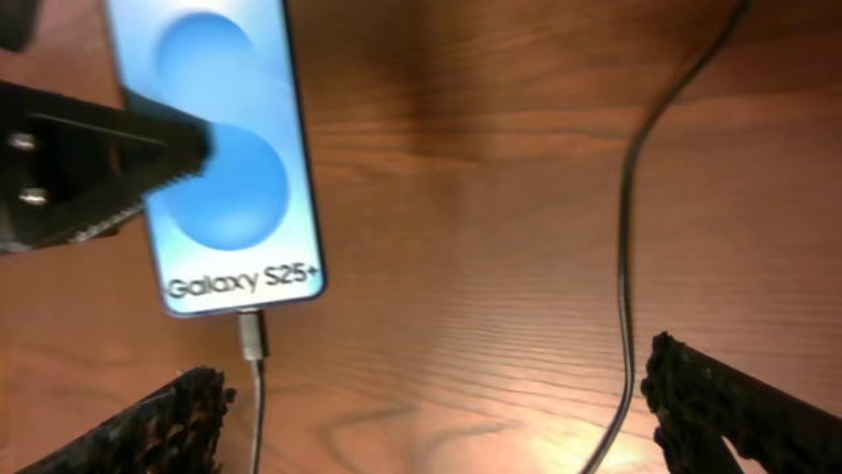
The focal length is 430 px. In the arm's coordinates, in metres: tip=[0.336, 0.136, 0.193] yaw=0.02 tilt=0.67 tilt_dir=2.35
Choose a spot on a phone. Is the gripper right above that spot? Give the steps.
Phone: at (203, 50)
Where the gripper would land: (570, 302)
Offset right in the image ≈ -0.117 m
Offset up in the image ≈ 0.114 m
Image right, in the arm's axes = (cos(yaw), sin(yaw)) = (cos(0.02), sin(0.02)) = (1.000, 0.020)
Image up, in the arm's axes = (-sin(yaw), cos(yaw)) = (-0.020, 1.000)
Move = offset right × image right + offset up × image up = -0.117 × (1.000, 0.020) + 0.114 × (-0.020, 1.000) = (-0.119, 0.112) m
Goal = tip + move = (0.336, 0.136) + (-0.119, 0.112) = (0.217, 0.248) m
Length of the move = √((-0.119)² + 0.112²) = 0.163 m
Lined up (within 0.02 m)? 0.163 ≥ 0.02, so no
